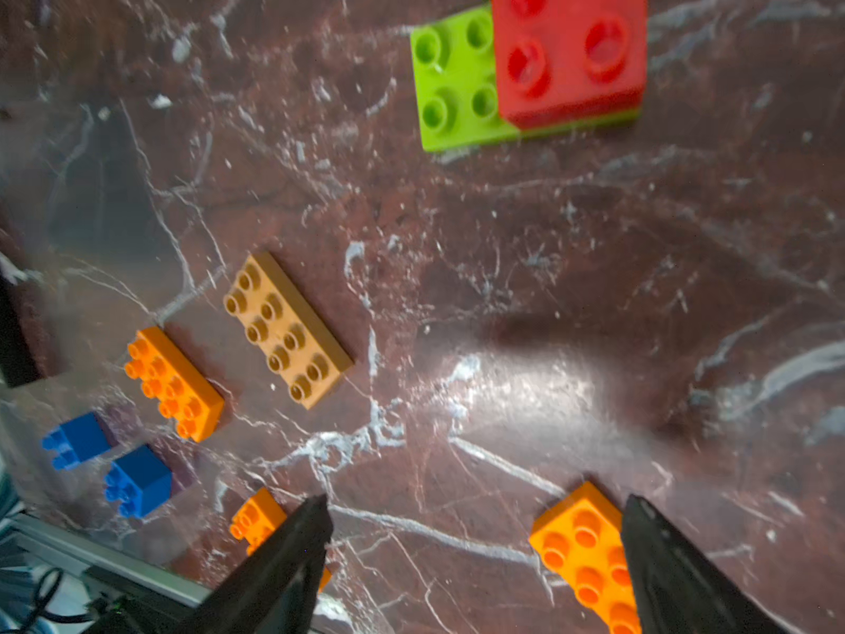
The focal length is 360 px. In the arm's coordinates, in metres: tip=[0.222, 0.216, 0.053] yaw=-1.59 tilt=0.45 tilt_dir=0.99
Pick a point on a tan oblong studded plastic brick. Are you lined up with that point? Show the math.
Tan oblong studded plastic brick: pixel (282, 324)
Where the gripper would land: (520, 426)
Error right in the image ≈ -0.108 m
Error up in the image ≈ 0.028 m
Image right, in the arm's axes = (cos(yaw), sin(yaw)) = (cos(-1.59), sin(-1.59)) = (-0.019, -1.000)
Image up, in the arm's axes = (-sin(yaw), cos(yaw)) = (1.000, -0.019)
Move = error right × image right + error up × image up = -0.108 × (-0.019, -1.000) + 0.028 × (1.000, -0.019) = (0.030, 0.107) m
Goal = tip + move = (0.222, 0.216) + (0.030, 0.107) = (0.252, 0.323) m
Length of the move = √(0.030² + 0.107²) = 0.111 m
Lined up (within 0.02 m)? 0.111 ≥ 0.02, so no
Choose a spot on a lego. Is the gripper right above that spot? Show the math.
Lego: pixel (173, 384)
Where the gripper would land: (520, 426)
Error right in the image ≈ -0.199 m
Error up in the image ≈ -0.015 m, ignoring height (the point only appears above the landing spot because of the viewpoint)
Image right, in the arm's axes = (cos(yaw), sin(yaw)) = (cos(-1.59), sin(-1.59)) = (-0.019, -1.000)
Image up, in the arm's axes = (-sin(yaw), cos(yaw)) = (1.000, -0.019)
Move = error right × image right + error up × image up = -0.199 × (-0.019, -1.000) + (-0.015) × (1.000, -0.019) = (-0.011, 0.199) m
Goal = tip + move = (0.222, 0.216) + (-0.011, 0.199) = (0.211, 0.415) m
Length of the move = √((-0.011)² + 0.199²) = 0.199 m
Lined up (within 0.02 m)? 0.199 ≥ 0.02, so no
